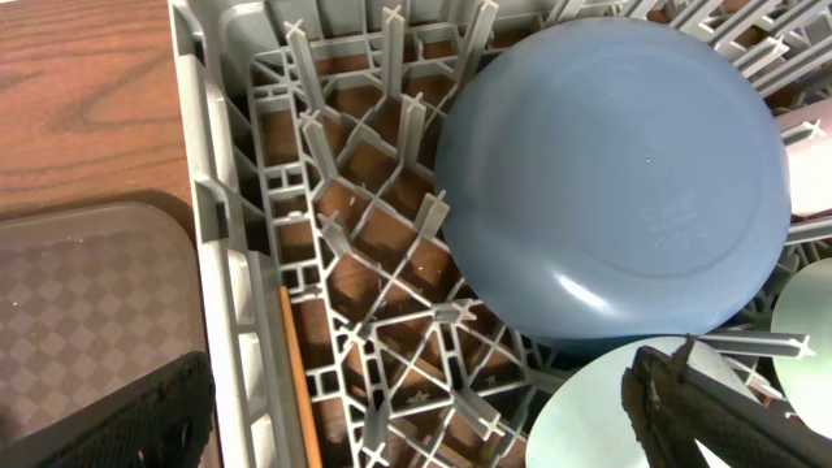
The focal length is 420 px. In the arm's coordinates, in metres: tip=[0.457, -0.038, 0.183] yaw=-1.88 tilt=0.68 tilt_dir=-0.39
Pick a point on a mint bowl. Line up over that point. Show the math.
Mint bowl: pixel (586, 423)
Going straight down, the gripper lands at: (395, 357)
Error right in the picture ≈ 0.084 m
Error up in the picture ≈ -0.026 m
Picture right, in the arm's axes = (cos(yaw), sin(yaw)) = (cos(-1.88), sin(-1.88)) = (-0.304, -0.953)
Picture up, in the arm's axes = (-sin(yaw), cos(yaw)) = (0.953, -0.304)
Move = error right × picture right + error up × picture up = 0.084 × (-0.304, -0.953) + (-0.026) × (0.953, -0.304) = (-0.050, -0.072) m
Target = tip + move = (0.457, -0.038) + (-0.050, -0.072) = (0.407, -0.110) m
Distance to move = √((-0.050)² + (-0.072)²) = 0.088 m
Lined up to begin with (within 0.02 m)? 0.088 ≥ 0.02, so no
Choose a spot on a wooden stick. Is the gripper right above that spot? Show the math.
Wooden stick: pixel (298, 377)
Going straight down, the gripper lands at: (395, 357)
Error right in the picture ≈ -0.058 m
Error up in the picture ≈ -0.012 m
Picture right, in the arm's axes = (cos(yaw), sin(yaw)) = (cos(-1.88), sin(-1.88)) = (-0.304, -0.953)
Picture up, in the arm's axes = (-sin(yaw), cos(yaw)) = (0.953, -0.304)
Move = error right × picture right + error up × picture up = -0.058 × (-0.304, -0.953) + (-0.012) × (0.953, -0.304) = (0.006, 0.059) m
Target = tip + move = (0.457, -0.038) + (0.006, 0.059) = (0.463, 0.021) m
Distance to move = √(0.006² + 0.059²) = 0.059 m
Lined up (within 0.02 m)? 0.059 ≥ 0.02, so no
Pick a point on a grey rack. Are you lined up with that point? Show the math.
Grey rack: pixel (377, 260)
Going straight down, the gripper lands at: (395, 357)
Error right in the picture ≈ -0.013 m
Error up in the picture ≈ 0.062 m
Picture right, in the arm's axes = (cos(yaw), sin(yaw)) = (cos(-1.88), sin(-1.88)) = (-0.304, -0.953)
Picture up, in the arm's axes = (-sin(yaw), cos(yaw)) = (0.953, -0.304)
Move = error right × picture right + error up × picture up = -0.013 × (-0.304, -0.953) + 0.062 × (0.953, -0.304) = (0.063, -0.006) m
Target = tip + move = (0.457, -0.038) + (0.063, -0.006) = (0.520, -0.044) m
Distance to move = √(0.063² + (-0.006)²) = 0.063 m
Lined up (within 0.02 m)? 0.063 ≥ 0.02, so no
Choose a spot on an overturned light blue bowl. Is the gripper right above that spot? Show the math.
Overturned light blue bowl: pixel (611, 169)
Going straight down, the gripper lands at: (395, 357)
Error right in the picture ≈ 0.100 m
Error up in the picture ≈ 0.090 m
Picture right, in the arm's axes = (cos(yaw), sin(yaw)) = (cos(-1.88), sin(-1.88)) = (-0.304, -0.953)
Picture up, in the arm's axes = (-sin(yaw), cos(yaw)) = (0.953, -0.304)
Move = error right × picture right + error up × picture up = 0.100 × (-0.304, -0.953) + 0.090 × (0.953, -0.304) = (0.055, -0.123) m
Target = tip + move = (0.457, -0.038) + (0.055, -0.123) = (0.512, -0.161) m
Distance to move = √(0.055² + (-0.123)²) = 0.135 m
Lined up (within 0.02 m)? 0.135 ≥ 0.02, so no
